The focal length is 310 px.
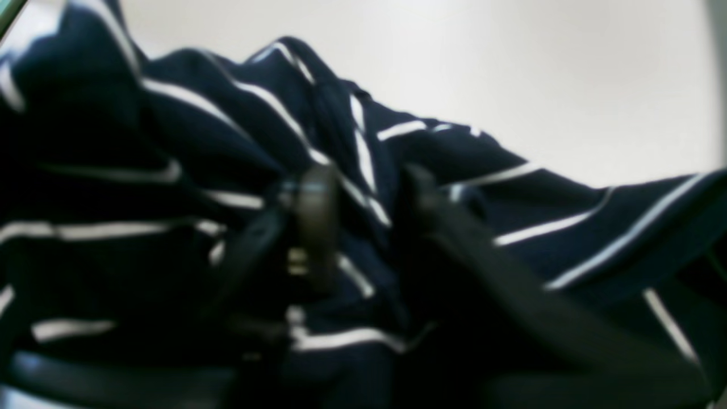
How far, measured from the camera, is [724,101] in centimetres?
11.7

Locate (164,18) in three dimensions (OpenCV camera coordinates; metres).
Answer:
(-0.147, -0.138, 0.227)

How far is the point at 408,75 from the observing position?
6.24 inches

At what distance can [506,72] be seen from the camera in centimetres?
14.4

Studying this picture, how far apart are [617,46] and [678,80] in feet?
0.089

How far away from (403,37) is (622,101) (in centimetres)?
10.5

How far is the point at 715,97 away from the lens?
118mm

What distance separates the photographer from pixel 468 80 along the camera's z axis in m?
0.149

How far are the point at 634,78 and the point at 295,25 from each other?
17.6 centimetres

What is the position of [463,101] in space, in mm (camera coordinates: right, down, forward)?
(47, -49, 146)

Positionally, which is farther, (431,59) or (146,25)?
(146,25)

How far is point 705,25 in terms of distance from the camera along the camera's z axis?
126mm

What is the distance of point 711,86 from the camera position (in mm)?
120

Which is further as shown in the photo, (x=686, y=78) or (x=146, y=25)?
(x=146, y=25)

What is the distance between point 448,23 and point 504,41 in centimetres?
3.1

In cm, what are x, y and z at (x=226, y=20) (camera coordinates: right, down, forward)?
(-9.3, -12.5, 20.9)

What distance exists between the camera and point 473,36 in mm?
155

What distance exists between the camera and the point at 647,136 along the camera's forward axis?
0.121 m

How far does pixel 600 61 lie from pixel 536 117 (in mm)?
37

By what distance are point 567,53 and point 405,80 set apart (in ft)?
0.240
